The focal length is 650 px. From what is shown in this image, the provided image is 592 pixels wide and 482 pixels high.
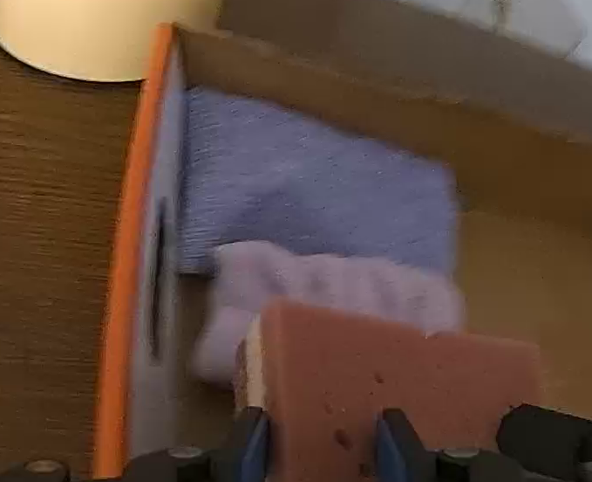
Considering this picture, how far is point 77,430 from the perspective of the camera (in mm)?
222

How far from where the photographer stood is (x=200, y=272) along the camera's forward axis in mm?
256

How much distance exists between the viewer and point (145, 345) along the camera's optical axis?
0.618 feet

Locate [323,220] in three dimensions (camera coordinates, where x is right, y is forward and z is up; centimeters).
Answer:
(1.1, 27.6, 0.9)

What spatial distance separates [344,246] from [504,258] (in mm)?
119

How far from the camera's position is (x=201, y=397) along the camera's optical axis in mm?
233

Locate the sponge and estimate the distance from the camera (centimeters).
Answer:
(382, 368), 16.6 centimeters

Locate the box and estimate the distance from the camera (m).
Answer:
[122,292], 0.181 m

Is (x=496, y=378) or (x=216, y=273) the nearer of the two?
(x=496, y=378)

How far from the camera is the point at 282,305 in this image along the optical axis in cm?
16.3

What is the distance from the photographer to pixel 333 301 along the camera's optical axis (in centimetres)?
23.9

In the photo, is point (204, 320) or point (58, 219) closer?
point (204, 320)

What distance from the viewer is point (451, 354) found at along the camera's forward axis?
178 millimetres

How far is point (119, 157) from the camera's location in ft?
1.010

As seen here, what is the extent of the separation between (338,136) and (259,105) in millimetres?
41

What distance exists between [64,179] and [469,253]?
0.689 ft

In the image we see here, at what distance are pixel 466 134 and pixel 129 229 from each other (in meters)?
0.205

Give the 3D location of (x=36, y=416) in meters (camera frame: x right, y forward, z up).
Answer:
(-0.095, 0.219, -0.063)

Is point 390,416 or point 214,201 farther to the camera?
point 214,201
